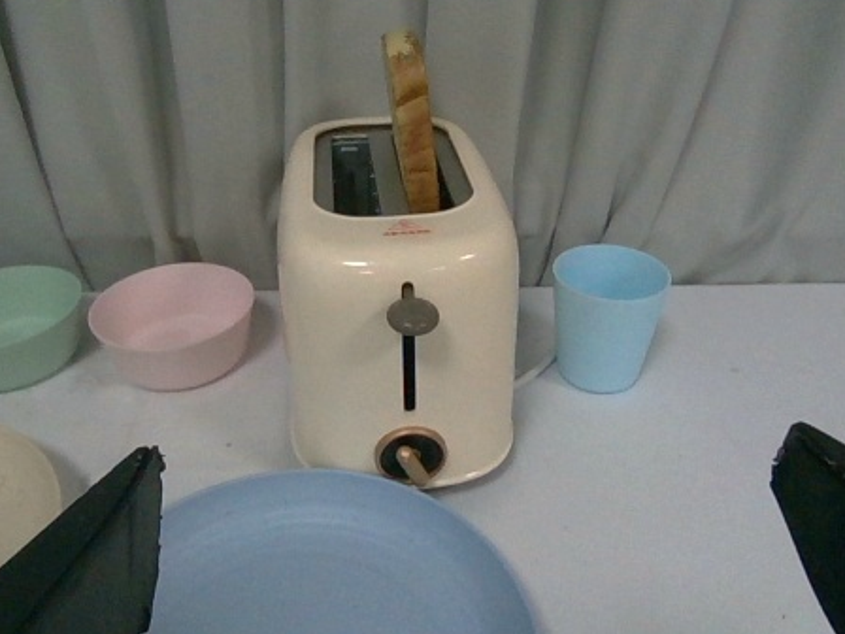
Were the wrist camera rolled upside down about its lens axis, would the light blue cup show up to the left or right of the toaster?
left
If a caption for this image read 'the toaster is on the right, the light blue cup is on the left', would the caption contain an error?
yes
